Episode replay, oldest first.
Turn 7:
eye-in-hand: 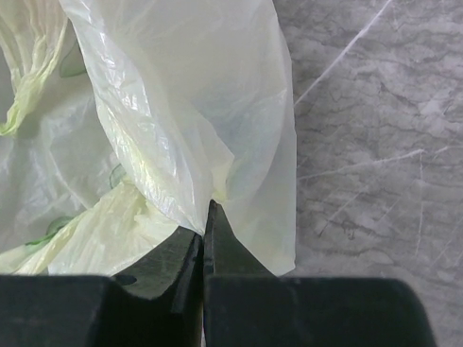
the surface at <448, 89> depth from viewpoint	25 cm.
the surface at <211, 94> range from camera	18 cm.
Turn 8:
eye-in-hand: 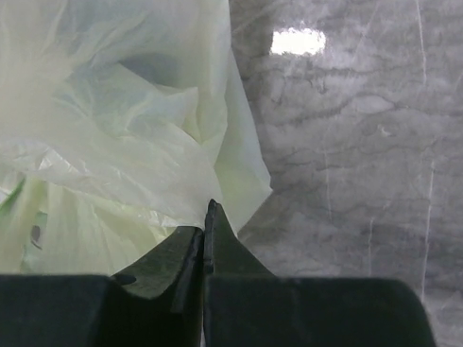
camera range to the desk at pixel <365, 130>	16 cm.
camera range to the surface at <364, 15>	16 cm.
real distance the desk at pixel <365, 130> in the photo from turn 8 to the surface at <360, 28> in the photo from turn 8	4 cm.
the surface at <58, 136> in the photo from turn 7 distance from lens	28 cm.
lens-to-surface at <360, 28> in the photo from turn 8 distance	16 cm.
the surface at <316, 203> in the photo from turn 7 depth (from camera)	26 cm.
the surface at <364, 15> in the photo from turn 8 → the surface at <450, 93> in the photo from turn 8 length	5 cm.
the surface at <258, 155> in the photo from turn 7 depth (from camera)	19 cm.
